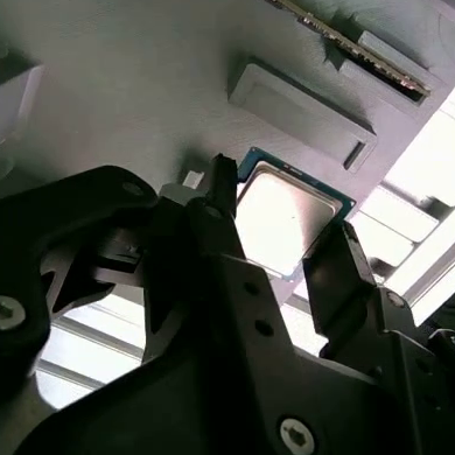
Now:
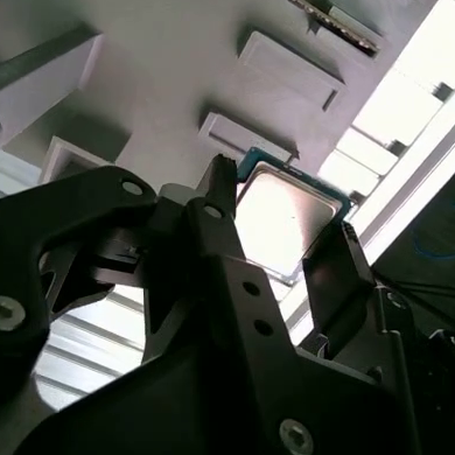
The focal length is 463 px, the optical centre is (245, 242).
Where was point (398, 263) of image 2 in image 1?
hidden
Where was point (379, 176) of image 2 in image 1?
[413, 243]
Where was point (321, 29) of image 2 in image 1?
[346, 63]
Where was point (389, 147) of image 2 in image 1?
[425, 206]
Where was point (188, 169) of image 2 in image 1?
hidden
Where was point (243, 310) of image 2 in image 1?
on the gripper
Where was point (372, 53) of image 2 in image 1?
[418, 96]
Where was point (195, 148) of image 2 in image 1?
hidden
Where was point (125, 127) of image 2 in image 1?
hidden
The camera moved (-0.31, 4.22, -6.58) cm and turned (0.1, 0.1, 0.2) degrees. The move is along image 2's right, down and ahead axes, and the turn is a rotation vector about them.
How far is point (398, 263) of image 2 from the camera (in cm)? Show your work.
Match in image 1: hidden, so can't triangulate
Estimated depth ≈ 137.2 cm
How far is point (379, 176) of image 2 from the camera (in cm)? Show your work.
Match in image 1: (413, 243)
Lens distortion: small
Corrected for the turn = (413, 243) rotated by (-0.1, -0.1, -0.2) degrees = (412, 243)
Parallax in y = 243 − 176 = 67 px
Pixels from centre = 243 − 242 = 1 px
Depth = (focal length × move down − pixels from centre × move ahead) ÷ parallax = (463 × 4.22 − 1 × (-6.58)) ÷ 67 = (1953.86 − (-6.58)) ÷ 67 = 1960.44 ÷ 67 = 29.3 cm
